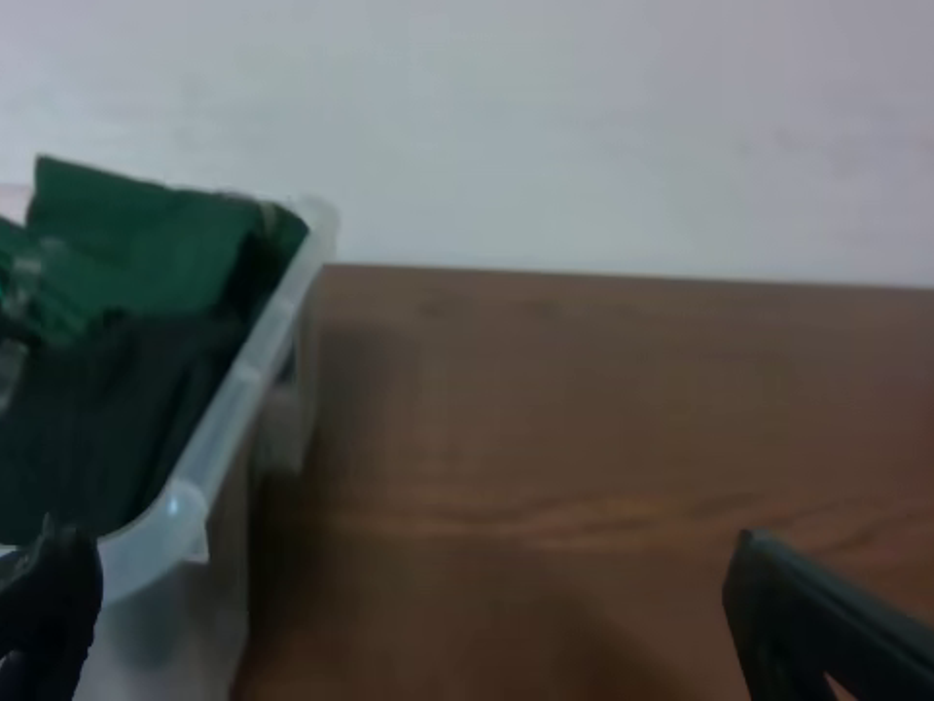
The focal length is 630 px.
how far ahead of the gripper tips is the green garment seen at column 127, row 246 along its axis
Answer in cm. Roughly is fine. about 21 cm
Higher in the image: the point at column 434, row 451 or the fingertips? the point at column 434, row 451
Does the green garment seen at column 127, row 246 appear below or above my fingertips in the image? above
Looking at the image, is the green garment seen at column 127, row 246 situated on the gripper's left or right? left
